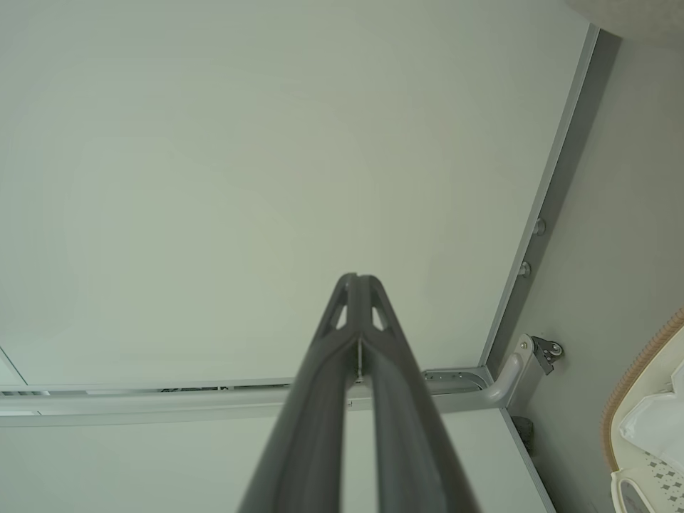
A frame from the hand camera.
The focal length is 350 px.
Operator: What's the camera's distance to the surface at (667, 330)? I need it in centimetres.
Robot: ~34.7 cm
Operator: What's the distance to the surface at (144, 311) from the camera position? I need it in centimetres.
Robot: ~75.8 cm
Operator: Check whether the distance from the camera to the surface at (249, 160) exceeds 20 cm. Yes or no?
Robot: yes
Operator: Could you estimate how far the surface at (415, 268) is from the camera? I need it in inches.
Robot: ~29.7 in
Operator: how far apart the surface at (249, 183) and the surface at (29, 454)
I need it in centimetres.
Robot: ~70.7 cm
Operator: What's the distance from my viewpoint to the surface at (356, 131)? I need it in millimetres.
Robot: ~595 mm
